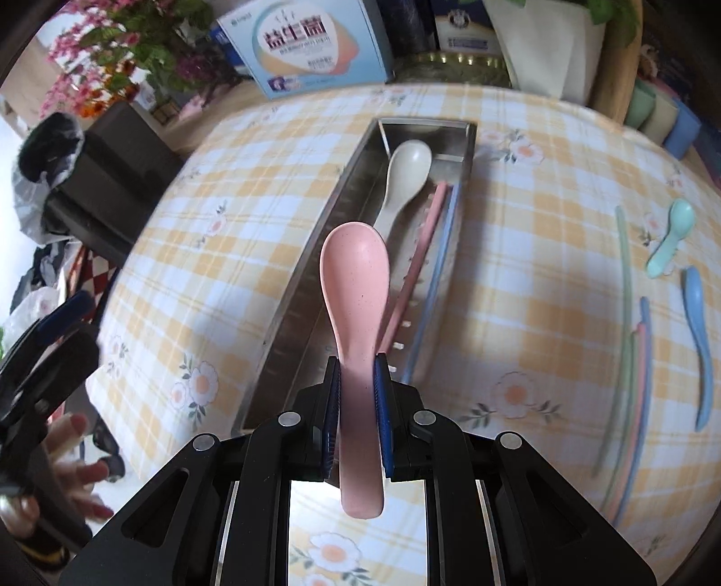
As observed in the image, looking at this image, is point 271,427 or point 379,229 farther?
point 379,229

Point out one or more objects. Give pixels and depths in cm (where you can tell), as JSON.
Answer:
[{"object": "blue chopstick", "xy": [440, 256]}, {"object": "white spoon", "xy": [403, 175], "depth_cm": 21.8}, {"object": "blue spoon", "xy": [698, 334]}, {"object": "steel utensil tray", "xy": [310, 253], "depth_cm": 18.1}, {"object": "pink chopstick", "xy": [416, 256], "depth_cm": 19.9}, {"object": "teal spoon", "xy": [672, 239]}]

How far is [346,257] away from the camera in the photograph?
0.144 m

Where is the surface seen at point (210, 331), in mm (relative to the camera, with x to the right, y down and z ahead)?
(-133, 30, 229)

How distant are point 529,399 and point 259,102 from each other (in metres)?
0.693

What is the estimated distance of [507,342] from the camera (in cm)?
16.2

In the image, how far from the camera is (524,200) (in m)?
0.195

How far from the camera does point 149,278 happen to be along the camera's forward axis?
29.7 centimetres

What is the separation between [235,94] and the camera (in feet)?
1.891

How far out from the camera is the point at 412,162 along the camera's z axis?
0.715 feet

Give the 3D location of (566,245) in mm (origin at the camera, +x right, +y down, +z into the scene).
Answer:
(166, -43, 171)

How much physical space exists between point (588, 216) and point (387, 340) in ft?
0.684

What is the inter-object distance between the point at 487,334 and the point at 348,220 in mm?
134

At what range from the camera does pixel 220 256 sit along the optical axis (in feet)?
0.862

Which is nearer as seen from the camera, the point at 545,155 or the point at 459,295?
the point at 459,295

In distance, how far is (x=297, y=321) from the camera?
18.1 centimetres

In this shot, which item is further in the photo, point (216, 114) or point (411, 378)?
point (216, 114)

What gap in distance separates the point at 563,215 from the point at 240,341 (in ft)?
0.961
